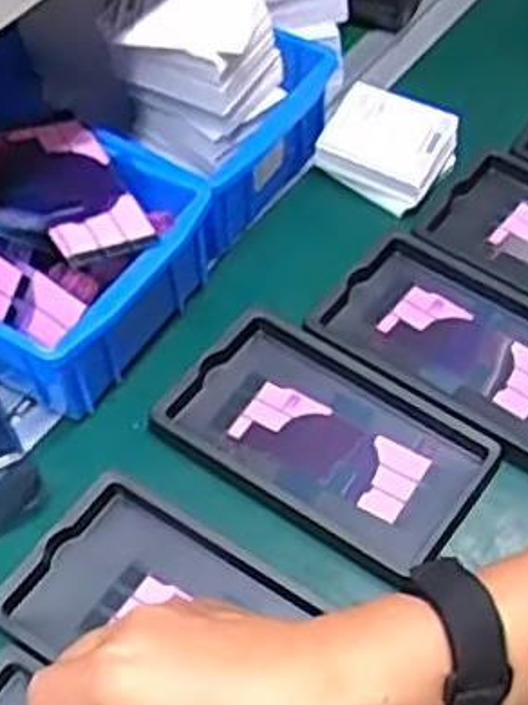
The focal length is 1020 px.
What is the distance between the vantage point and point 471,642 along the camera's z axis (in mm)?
359

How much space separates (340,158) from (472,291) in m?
0.118

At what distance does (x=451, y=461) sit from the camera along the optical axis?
517 mm

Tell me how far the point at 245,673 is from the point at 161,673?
0.097ft

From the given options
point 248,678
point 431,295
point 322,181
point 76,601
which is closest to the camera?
point 248,678

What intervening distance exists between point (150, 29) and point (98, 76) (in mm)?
95

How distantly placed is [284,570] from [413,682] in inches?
5.13

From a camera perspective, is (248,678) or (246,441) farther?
(246,441)

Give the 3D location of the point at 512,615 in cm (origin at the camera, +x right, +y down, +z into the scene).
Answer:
(9.4, 9.9, 37.1)

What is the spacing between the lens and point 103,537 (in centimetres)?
49.5

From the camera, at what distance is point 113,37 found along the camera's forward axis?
1.798ft

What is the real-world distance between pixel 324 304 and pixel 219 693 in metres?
0.267

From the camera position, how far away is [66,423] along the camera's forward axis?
1.769ft

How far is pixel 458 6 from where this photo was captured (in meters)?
0.797

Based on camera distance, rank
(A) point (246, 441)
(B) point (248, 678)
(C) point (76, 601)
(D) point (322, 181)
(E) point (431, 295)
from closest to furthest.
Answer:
(B) point (248, 678) < (C) point (76, 601) < (A) point (246, 441) < (E) point (431, 295) < (D) point (322, 181)

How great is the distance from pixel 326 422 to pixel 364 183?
0.167 metres

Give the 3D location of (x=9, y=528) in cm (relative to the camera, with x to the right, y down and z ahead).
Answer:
(-12.1, 8.5, 49.9)

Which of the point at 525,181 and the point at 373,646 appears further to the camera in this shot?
the point at 525,181

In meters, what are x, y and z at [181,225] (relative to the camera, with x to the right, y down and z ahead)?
(-0.041, -0.064, 0.540)

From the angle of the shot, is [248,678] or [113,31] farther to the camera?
[113,31]

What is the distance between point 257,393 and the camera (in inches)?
21.53

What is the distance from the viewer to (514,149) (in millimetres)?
647

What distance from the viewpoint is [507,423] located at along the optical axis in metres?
0.521
